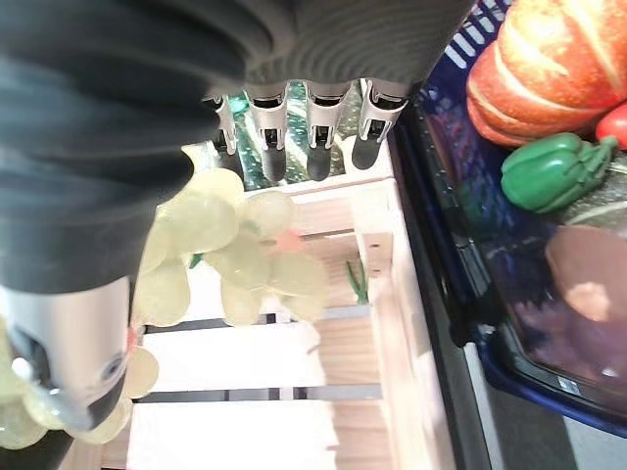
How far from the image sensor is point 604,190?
0.290 metres

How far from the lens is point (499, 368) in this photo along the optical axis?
0.209m

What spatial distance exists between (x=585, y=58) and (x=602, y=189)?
12.1 centimetres

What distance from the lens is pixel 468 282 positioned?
0.731 feet

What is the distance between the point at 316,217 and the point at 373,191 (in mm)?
51

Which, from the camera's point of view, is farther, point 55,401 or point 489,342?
point 489,342

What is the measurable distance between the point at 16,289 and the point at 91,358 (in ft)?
0.064

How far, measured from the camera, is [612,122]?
0.274m

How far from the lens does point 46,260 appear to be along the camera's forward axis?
0.153ft

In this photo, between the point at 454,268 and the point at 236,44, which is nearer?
the point at 236,44

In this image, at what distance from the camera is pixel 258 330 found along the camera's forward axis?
32.7cm

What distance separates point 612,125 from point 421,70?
12.61 inches

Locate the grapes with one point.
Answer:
(246, 256)

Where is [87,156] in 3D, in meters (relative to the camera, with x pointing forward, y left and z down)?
(0.042, 0.029, -0.013)

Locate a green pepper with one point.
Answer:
(554, 172)

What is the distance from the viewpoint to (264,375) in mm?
311

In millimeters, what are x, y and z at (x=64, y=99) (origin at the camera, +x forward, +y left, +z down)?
(38, 29, -19)

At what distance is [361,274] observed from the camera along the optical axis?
1.019ft

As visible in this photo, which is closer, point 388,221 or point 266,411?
point 388,221
